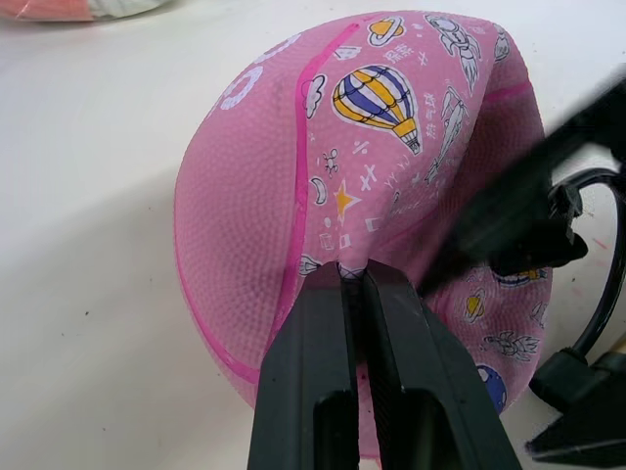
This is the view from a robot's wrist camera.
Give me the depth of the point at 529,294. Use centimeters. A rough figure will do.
About 15 centimeters
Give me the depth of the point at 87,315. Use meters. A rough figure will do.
About 0.22 meters
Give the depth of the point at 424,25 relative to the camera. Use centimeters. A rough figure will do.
About 11 centimeters
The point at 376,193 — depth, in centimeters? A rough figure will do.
About 9 centimeters
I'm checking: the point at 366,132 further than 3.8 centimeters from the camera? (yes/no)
Yes
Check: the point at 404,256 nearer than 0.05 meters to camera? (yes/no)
No
